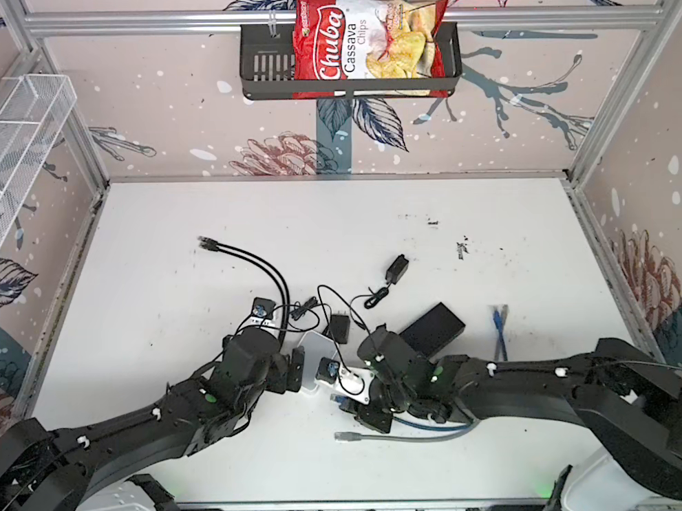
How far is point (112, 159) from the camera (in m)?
1.251
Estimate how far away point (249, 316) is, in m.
0.759
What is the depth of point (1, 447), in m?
0.448
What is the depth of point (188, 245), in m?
1.107
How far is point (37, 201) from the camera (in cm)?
103.3
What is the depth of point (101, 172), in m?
1.258
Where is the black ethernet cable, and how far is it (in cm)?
(206, 243), 111.0 cm
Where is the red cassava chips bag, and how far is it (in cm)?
(336, 38), 90.5 cm
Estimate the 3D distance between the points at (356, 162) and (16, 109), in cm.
74.7
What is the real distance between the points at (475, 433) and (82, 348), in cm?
72.8
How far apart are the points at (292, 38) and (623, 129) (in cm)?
78.4
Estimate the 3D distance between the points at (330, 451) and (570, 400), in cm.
46.0
